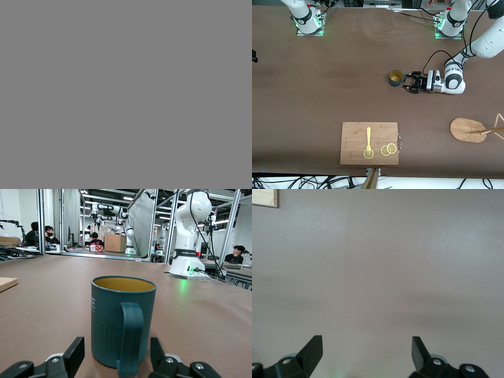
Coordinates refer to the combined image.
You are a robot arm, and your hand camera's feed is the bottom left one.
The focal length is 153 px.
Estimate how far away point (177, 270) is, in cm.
83.0
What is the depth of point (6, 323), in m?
0.245
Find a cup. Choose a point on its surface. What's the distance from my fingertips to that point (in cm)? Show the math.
Where the fingertips would meet: pixel (117, 342), depth ≈ 16.4 cm
Cup: pixel (114, 322), depth ≈ 15.5 cm
Ahead = object depth − fingertip depth = 15.5 − 16.4 = -0.9 cm
Right of the fingertips ≈ -0.3 cm
Down from the fingertips ≈ -2.4 cm
Straight-line distance = √(ahead² + right² + down²) = √((-0.9)² + (-0.3)² + (-2.4)²) = 2.6 cm
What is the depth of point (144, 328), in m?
0.167
